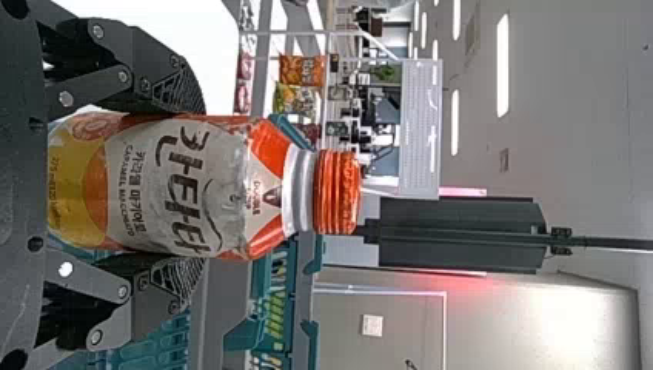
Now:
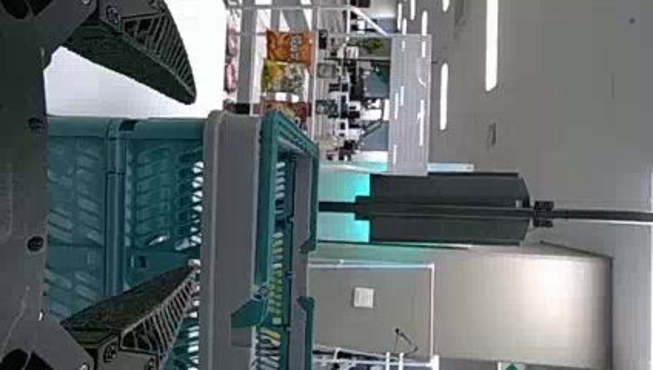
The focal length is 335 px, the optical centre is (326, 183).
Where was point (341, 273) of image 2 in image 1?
[348, 299]
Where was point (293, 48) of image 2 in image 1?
[305, 72]
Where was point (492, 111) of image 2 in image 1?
[504, 137]
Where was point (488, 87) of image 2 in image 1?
[500, 113]
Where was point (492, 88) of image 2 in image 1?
[503, 115]
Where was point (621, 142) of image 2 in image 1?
[640, 169]
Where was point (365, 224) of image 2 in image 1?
[375, 248]
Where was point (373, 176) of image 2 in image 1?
[383, 199]
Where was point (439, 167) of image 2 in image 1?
[451, 191]
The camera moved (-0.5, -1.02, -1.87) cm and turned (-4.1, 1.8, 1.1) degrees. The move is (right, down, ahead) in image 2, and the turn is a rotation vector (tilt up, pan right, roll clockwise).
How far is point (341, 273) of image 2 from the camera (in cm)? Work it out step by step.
Match in image 1: (348, 299)
Lens distortion: small
Corrected for the turn = (348, 299) rotated by (4.1, -1.8, -1.1) degrees = (339, 272)
Disparity in x = 339 - 341 = -2 px, too small to triangulate
Depth by eye ≈ 227.7 cm
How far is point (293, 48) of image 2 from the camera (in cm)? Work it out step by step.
Match in image 1: (305, 72)
Lens distortion: small
Corrected for the turn = (305, 72) rotated by (4.1, -1.8, -1.1) degrees = (291, 45)
Disparity in y = 45 - 48 = -3 px, too small to triangulate
Depth by eye ≈ 163.8 cm
